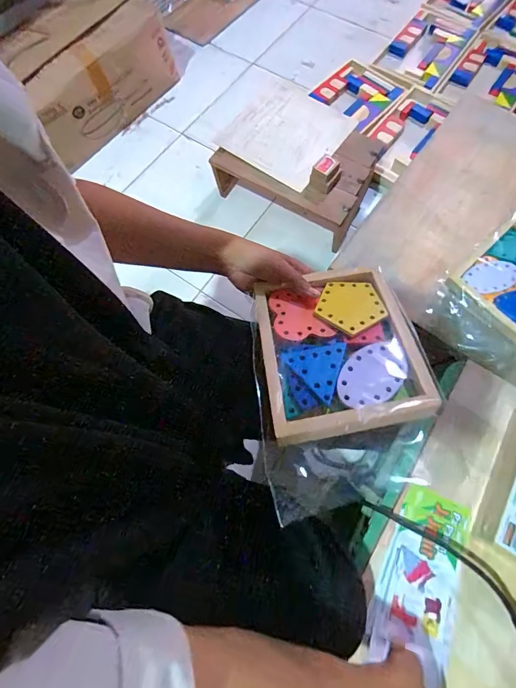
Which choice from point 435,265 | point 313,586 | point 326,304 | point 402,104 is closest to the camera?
point 326,304

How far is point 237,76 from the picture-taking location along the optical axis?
1.188 meters

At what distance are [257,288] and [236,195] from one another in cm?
77.4

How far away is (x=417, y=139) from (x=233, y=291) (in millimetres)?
760

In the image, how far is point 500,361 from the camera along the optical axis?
54.4 cm

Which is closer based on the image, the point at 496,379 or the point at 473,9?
the point at 496,379

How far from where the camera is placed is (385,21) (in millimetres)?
1190

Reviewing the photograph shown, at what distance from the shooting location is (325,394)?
1.163 feet

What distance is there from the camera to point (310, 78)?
1.163 meters

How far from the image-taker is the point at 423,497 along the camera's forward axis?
527 mm

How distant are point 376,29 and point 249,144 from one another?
932 millimetres

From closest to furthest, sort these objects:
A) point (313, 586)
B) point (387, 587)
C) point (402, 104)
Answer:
point (313, 586) → point (387, 587) → point (402, 104)

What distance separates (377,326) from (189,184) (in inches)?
38.47

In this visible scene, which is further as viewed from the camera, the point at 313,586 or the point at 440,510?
the point at 440,510

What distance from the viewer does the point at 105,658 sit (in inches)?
9.92

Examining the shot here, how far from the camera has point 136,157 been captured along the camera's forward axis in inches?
44.89

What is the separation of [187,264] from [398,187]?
0.586 meters

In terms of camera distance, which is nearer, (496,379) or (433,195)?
(496,379)

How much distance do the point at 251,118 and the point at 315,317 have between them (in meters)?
0.794

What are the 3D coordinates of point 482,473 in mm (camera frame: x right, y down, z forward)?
(319, 169, 517)

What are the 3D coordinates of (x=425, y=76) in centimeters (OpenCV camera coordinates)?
(57.7, -92.7, 102.6)

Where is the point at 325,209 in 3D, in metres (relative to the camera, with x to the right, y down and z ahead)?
(0.171, -0.348, 0.826)

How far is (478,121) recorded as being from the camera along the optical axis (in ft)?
2.564
